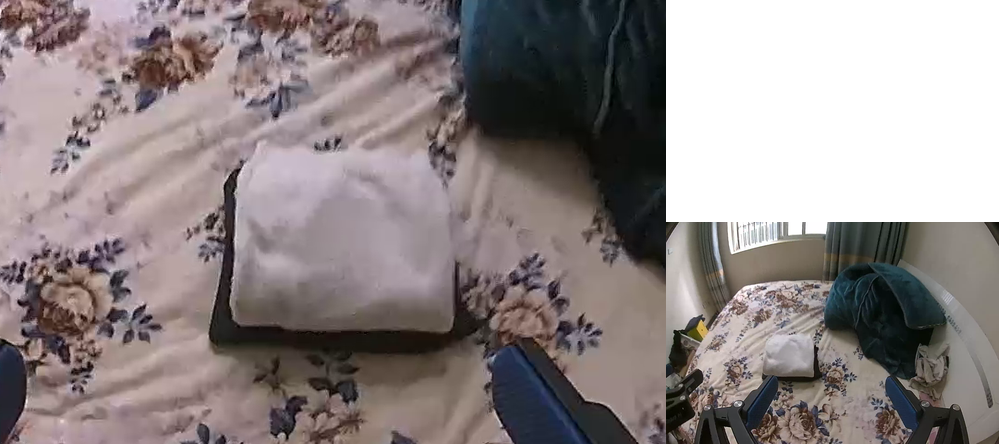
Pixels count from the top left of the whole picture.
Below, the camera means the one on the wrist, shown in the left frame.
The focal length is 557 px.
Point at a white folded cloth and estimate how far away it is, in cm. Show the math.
Pixel: (341, 237)
Edge pixels: (234, 234), (452, 245)
Size in pixels = √((452 − 234)² + (245 − 234)²) = 218 px
Real size ≈ 26.0 cm
Depth = focal length × real size ÷ size in pixels = 557 × 26.0 ÷ 218 = 66.4 cm
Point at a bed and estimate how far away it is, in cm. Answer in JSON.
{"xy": [105, 121], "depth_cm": 85.2}
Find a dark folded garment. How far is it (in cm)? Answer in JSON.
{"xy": [327, 339], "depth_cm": 61.1}
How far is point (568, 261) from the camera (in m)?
0.665
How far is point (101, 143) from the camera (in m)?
0.821
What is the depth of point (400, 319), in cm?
59.4
